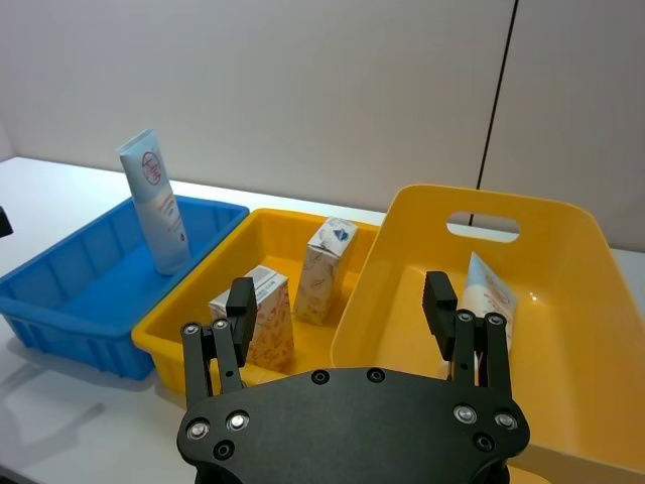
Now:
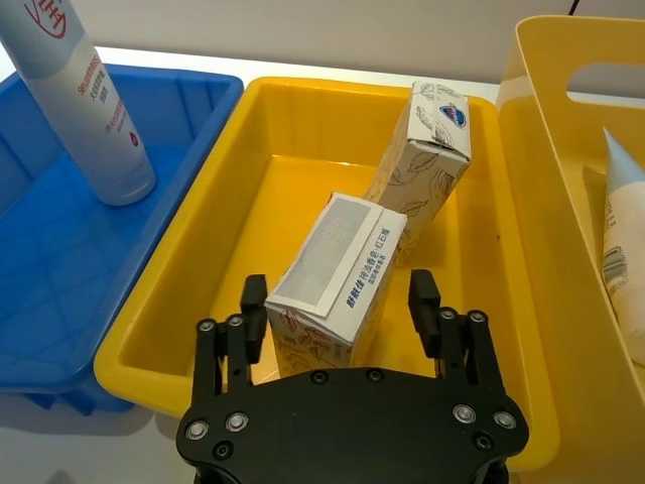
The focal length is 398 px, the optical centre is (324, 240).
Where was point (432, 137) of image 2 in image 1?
[320, 244]
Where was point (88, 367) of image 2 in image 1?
[129, 333]
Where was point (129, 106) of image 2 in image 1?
[185, 219]
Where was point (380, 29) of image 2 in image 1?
[351, 183]
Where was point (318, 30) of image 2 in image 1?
[314, 181]
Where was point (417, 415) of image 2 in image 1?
on the gripper
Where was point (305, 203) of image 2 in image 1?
hidden
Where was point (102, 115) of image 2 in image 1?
[167, 222]
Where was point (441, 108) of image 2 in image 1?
[334, 230]
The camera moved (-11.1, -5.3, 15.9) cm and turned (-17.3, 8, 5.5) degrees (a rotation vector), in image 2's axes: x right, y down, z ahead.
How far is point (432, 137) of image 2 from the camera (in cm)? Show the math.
In image 1: (320, 244)
Lens distortion: small
With the camera's turn undone = (320, 244) rotated by (17.3, -8, -5.5) degrees = (257, 123)
Shift in x = 257 - 432 = -175 px
Pixels from centre = 257 - 324 = -67 px
Depth = (focal length * move right - pixels from centre * move ahead) / shift = (398 * (-11.1) - (-67) * 15.9) / (-175) = (-4417.8 - (-1065.3)) / (-175) = -3352.5 / (-175) = 19.2 cm
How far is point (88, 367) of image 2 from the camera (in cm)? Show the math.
In image 1: (129, 333)
Lens distortion: small
With the camera's turn undone = (129, 333) rotated by (17.3, -8, -5.5) degrees = (67, 235)
Shift in y = 235 - 367 = -132 px
Pixels from centre = 235 - 240 = -5 px
Depth = (focal length * move down - pixels from centre * move ahead) / shift = (398 * (-5.3) - (-5) * 15.9) / (-132) = (-2109.4 - (-79.5)) / (-132) = -2029.9 / (-132) = 15.4 cm
